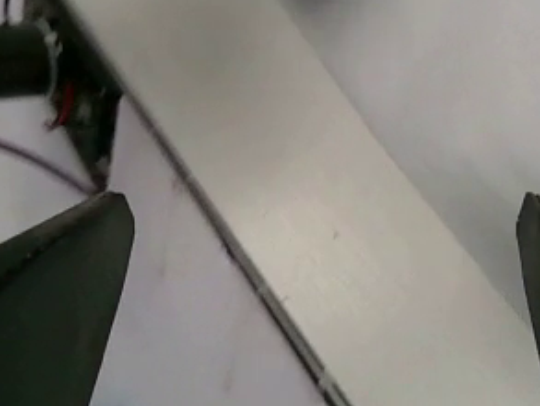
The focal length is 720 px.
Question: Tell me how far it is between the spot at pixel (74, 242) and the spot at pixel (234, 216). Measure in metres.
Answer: 0.300 metres

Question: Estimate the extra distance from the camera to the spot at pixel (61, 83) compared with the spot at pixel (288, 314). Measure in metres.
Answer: 0.198 metres

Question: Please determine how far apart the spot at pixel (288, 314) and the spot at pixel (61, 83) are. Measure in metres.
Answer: 0.307 metres

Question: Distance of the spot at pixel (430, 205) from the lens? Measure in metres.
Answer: 0.288 metres

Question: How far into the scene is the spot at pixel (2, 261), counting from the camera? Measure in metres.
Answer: 0.108 metres

